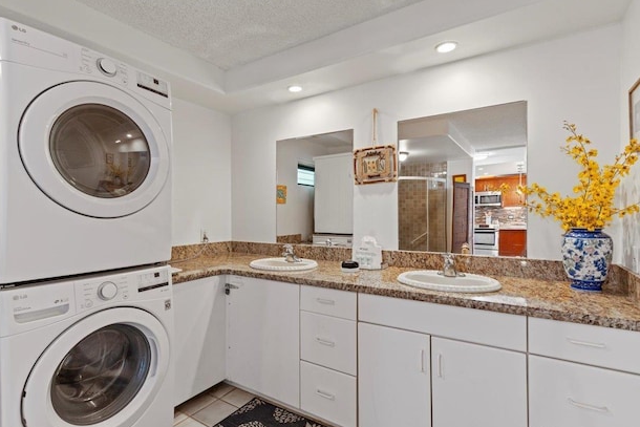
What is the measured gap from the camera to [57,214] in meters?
1.21

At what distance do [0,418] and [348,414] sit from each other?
4.67 feet

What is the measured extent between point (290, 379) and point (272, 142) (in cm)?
184

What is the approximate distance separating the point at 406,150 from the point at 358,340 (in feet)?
4.11

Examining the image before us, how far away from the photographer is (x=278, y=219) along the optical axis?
2.78 metres

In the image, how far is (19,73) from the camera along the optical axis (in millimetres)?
1130

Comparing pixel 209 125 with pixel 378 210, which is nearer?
pixel 378 210

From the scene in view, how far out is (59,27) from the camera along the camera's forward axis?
1.67m

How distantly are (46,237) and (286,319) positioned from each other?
123 cm

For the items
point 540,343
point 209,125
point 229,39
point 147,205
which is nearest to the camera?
point 540,343

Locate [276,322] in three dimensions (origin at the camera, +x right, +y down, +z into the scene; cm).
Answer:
(-27, 66, 200)

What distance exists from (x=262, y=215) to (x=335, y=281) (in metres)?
1.30

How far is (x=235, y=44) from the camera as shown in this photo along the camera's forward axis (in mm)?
2176

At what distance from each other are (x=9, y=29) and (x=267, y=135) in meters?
1.83

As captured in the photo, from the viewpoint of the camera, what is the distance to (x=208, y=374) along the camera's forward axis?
6.94 ft

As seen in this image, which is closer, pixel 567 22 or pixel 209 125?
pixel 567 22

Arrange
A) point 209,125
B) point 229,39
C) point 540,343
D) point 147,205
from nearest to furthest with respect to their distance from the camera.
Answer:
point 540,343 < point 147,205 < point 229,39 < point 209,125

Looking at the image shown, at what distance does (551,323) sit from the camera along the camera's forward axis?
1.24 m

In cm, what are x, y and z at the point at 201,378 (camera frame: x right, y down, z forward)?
(-75, 104, 207)

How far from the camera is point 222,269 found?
220cm

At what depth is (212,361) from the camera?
2.14m

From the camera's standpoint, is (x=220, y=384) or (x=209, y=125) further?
(x=209, y=125)

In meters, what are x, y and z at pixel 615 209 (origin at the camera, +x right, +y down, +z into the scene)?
(1.40, -0.02, 1.55)
